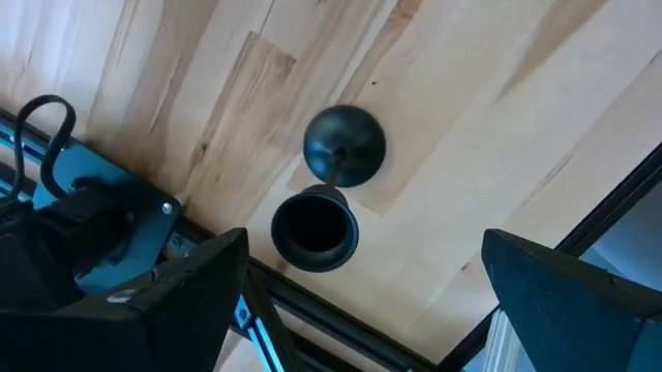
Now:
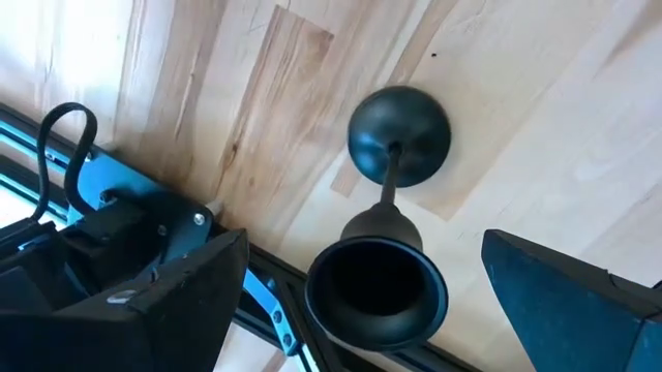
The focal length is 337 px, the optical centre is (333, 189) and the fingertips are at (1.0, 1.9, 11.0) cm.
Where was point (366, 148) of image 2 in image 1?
[318, 153]
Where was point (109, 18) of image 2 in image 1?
[96, 23]
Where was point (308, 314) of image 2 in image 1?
[261, 291]
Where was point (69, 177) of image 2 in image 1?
[48, 161]
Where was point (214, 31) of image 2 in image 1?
[194, 45]
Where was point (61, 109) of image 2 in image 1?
[39, 100]
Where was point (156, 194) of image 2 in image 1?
[127, 184]
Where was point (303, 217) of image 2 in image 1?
[262, 211]
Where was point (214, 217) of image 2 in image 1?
[181, 207]
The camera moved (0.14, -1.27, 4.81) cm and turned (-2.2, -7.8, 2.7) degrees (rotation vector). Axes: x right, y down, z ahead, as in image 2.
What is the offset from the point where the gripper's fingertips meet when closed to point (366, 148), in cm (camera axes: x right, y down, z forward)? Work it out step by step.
In image 1: (318, 153)
Lens distortion: small
With the camera's turn undone = (318, 153) rotated by (2.2, 7.8, -2.7) degrees = (362, 139)
Parallax in y = 139 - 148 = -9 px, too small to triangulate
Depth: about 22.4 cm
Right of the camera = (x - centre x) * depth / focal length = (366 - 333) * 22.4 / 337 = 2.2 cm
Down from the camera = (y - centre y) * depth / focal length = (148 - 189) * 22.4 / 337 = -2.7 cm
From the fingertips = (right, down, depth) - fingertips = (2.2, -2.7, 22.4) - (1.0, 1.9, 11.0) = (1.2, -4.6, 11.4) cm
Between the fingers? no
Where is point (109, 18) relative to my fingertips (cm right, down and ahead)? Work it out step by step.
In image 1: (96, 23)
Lens distortion: small
With the camera's turn undone = (96, 23) rotated by (2.2, 7.8, -2.7) degrees = (148, 31)
Parallax in x = 148 - 109 = 39 px
Pixels from centre = 148 - 333 = -185 px
Depth = (focal length * move right - pixels from centre * move ahead) / parallax = (337 * 0.14 - (-185) * 4.81) / 39 = (47.18 - (-889.85)) / 39 = 937.03 / 39 = 24.0 cm
Right of the camera: about -16.2 cm
Down from the camera: about -12.4 cm
From the fingertips = (right, down, depth) - fingertips = (-16.2, -12.4, 24.0) - (1.0, 1.9, 11.0) = (-17.2, -14.3, 13.0) cm
Between the fingers? no
